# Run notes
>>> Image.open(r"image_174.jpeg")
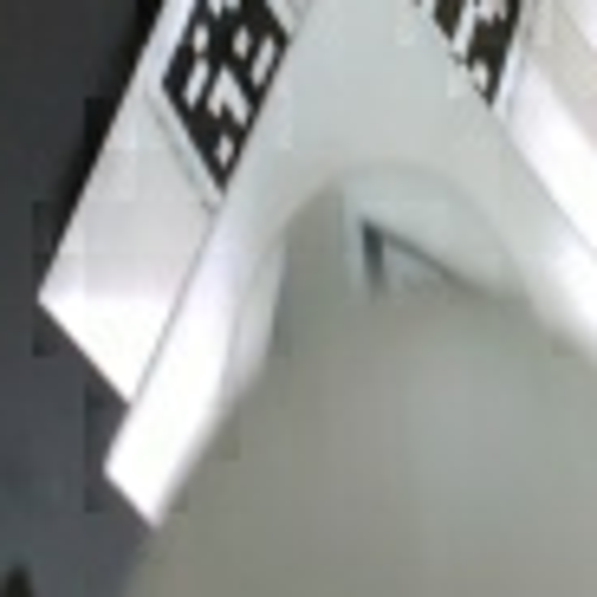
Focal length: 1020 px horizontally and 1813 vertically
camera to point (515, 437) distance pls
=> About 0.074 m.
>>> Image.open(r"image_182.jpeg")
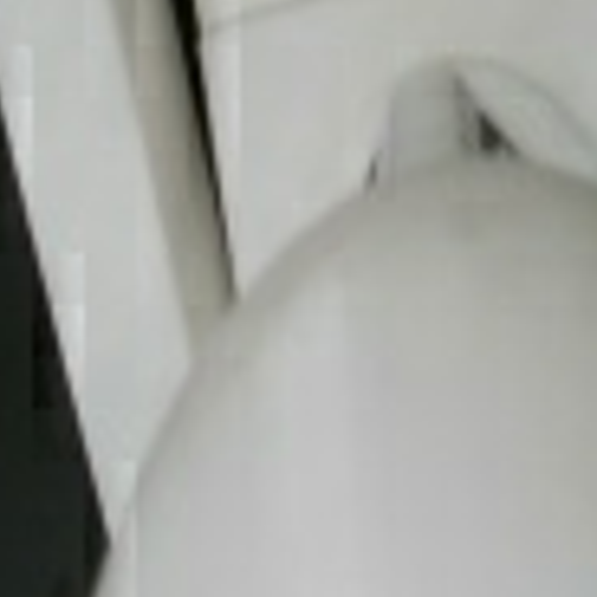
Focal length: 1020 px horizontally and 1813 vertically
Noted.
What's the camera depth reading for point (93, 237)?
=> About 0.175 m.
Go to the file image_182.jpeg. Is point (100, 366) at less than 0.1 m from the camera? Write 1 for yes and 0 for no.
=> 0
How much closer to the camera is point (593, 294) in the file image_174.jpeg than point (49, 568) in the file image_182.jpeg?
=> 0.069 m.
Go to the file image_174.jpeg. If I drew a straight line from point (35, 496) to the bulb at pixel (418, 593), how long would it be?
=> About 0.158 m.
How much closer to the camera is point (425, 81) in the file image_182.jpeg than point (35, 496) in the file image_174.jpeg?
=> 0.091 m.
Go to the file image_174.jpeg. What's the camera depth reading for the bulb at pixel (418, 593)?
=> About 0.072 m.
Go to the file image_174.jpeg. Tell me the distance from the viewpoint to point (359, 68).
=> About 0.142 m.
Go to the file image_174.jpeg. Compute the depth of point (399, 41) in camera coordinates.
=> About 0.142 m.
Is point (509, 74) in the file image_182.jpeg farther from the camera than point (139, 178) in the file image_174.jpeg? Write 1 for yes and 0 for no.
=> 0
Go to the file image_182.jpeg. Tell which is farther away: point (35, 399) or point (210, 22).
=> Point (35, 399).
